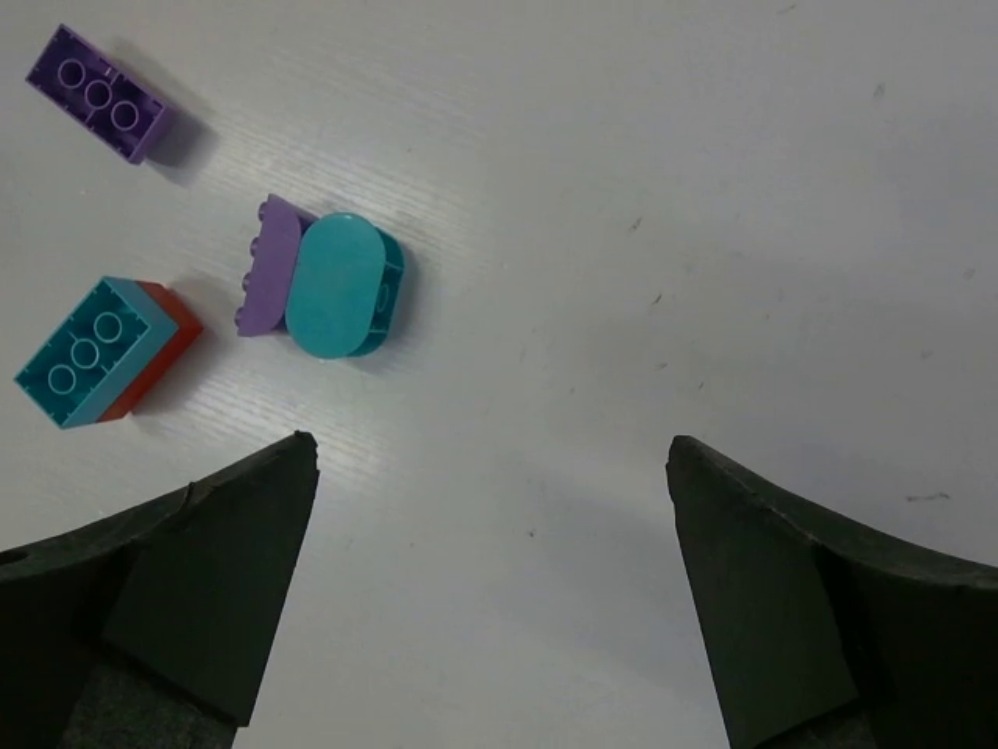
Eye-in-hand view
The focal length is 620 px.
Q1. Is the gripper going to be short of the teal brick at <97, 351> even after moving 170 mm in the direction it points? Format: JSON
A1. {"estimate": false}

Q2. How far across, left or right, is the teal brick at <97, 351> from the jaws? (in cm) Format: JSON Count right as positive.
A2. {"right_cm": -17.5}

